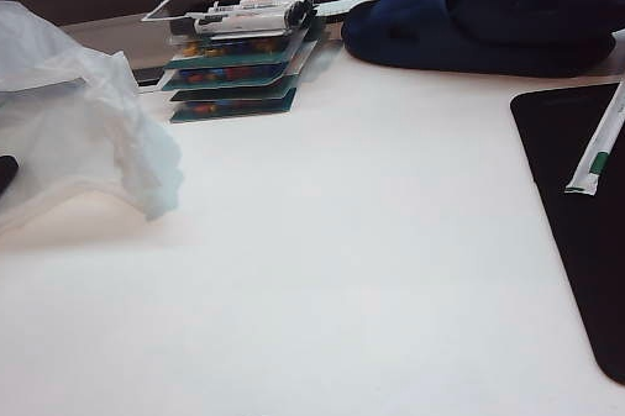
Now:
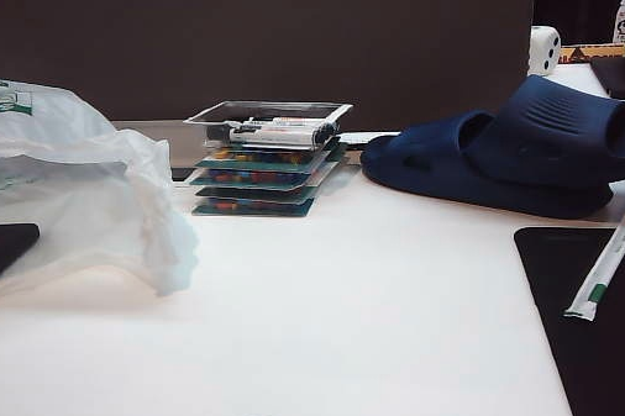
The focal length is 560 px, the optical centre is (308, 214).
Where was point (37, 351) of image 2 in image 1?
[36, 293]
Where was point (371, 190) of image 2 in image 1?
[356, 70]
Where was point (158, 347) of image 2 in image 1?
[155, 275]
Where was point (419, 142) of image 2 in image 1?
[401, 8]
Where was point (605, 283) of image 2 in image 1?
[608, 150]
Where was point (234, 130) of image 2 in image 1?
[198, 21]
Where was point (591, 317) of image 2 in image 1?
[592, 191]
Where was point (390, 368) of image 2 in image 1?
[388, 270]
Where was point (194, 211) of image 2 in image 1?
[172, 119]
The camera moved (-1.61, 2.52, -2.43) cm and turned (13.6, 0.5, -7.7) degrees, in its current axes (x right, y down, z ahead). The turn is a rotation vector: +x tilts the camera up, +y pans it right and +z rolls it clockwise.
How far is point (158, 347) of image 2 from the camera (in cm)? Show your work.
Match in image 1: (155, 275)
Lens distortion: small
Corrected for the turn = (155, 275) rotated by (-13.6, -0.5, 7.7) degrees = (125, 392)
Parallax in y = 392 - 347 = 45 px
Pixels from centre = 392 - 214 = 178 px
Depth = (focal length * move down - pixels from centre * move ahead) / parallax = (560 * 2.52 - 178 * (-2.43)) / 45 = (1411.2 - (-432.54)) / 45 = 1843.74 / 45 = 41.0 cm
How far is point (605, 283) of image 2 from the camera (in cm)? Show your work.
Match in image 1: (608, 150)
Lens distortion: small
Corrected for the turn = (608, 150) rotated by (-13.6, -0.5, 7.7) degrees = (602, 324)
Parallax in y = 324 - 283 = 41 px
Pixels from centre = 324 - 214 = 110 px
Depth = (focal length * move down - pixels from centre * move ahead) / parallax = (560 * 2.52 - 110 * (-2.43)) / 41 = (1411.2 - (-267.3)) / 41 = 1678.5 / 41 = 40.9 cm
